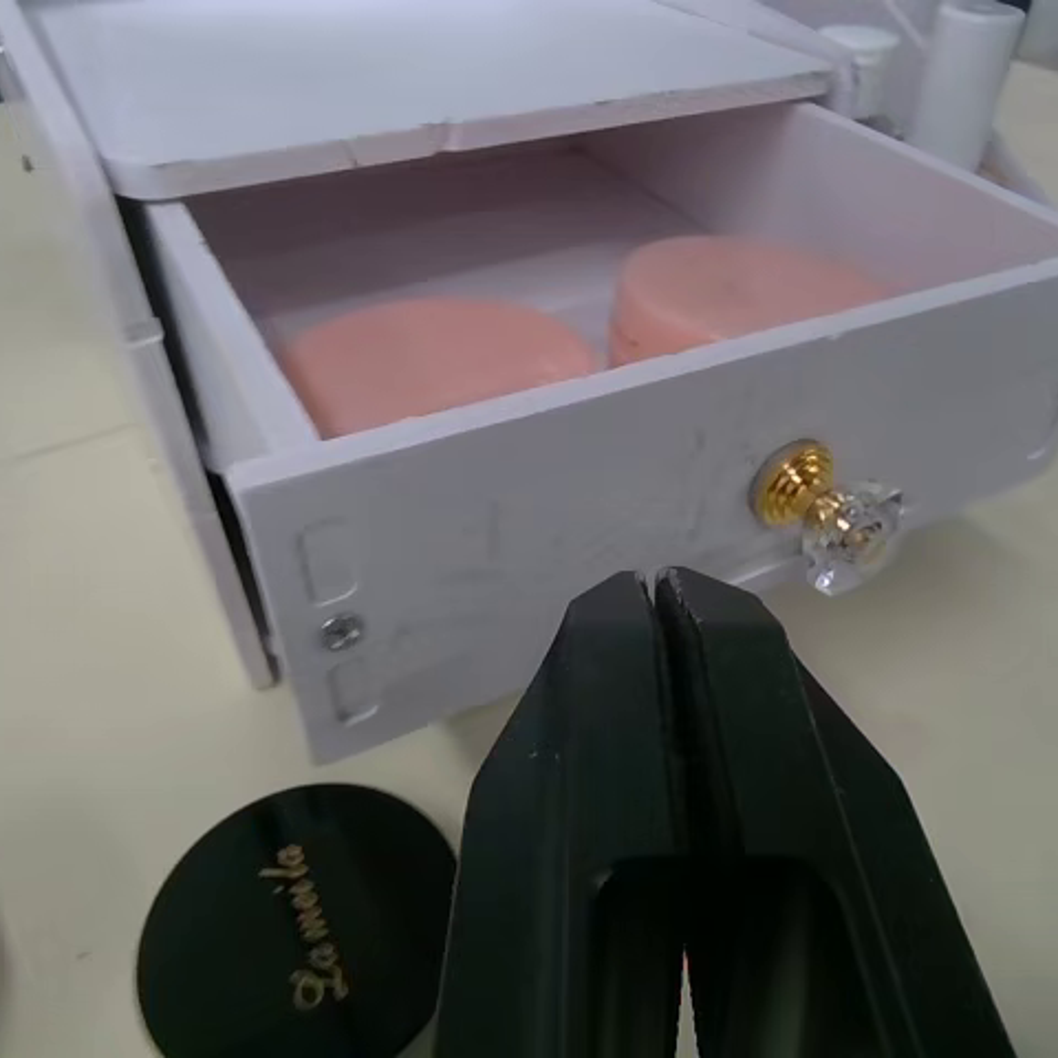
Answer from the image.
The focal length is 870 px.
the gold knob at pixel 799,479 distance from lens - 13 cm.
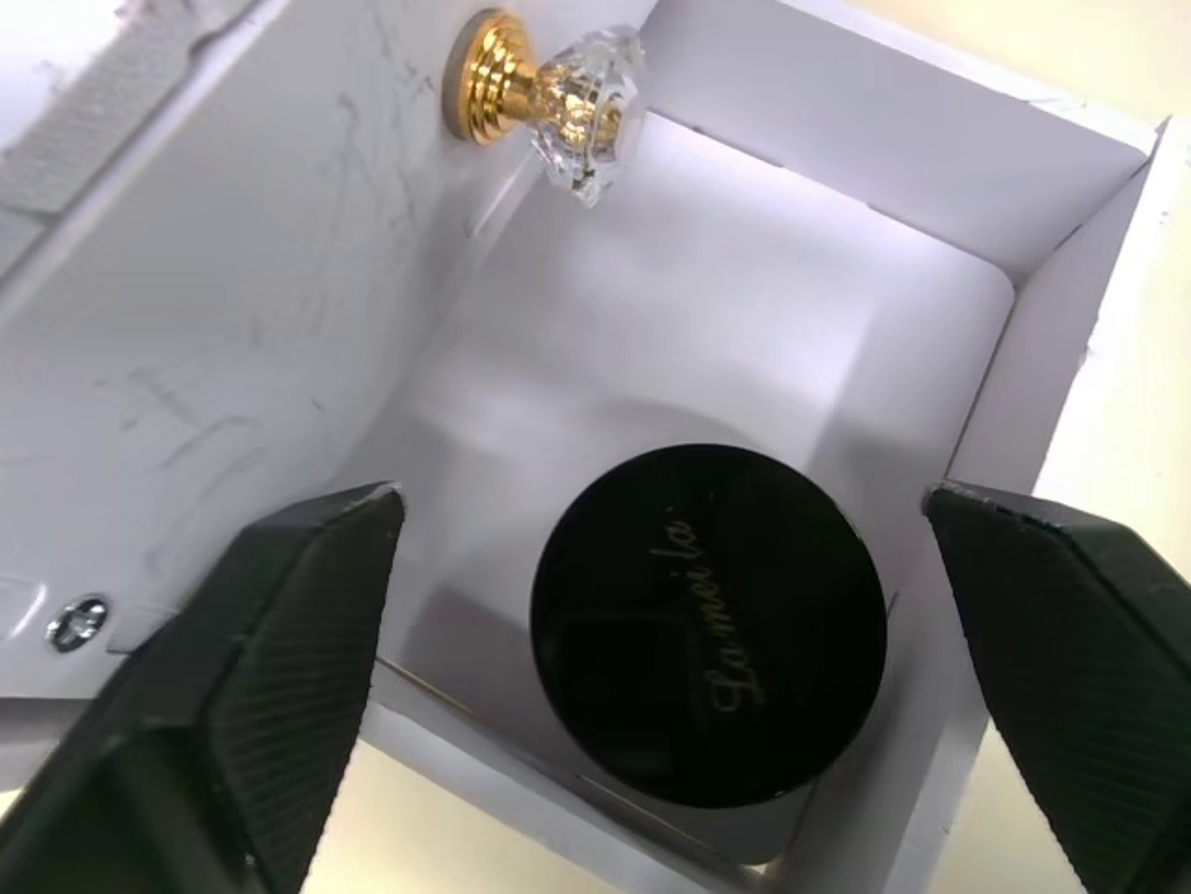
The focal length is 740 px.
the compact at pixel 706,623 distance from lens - 9 cm.
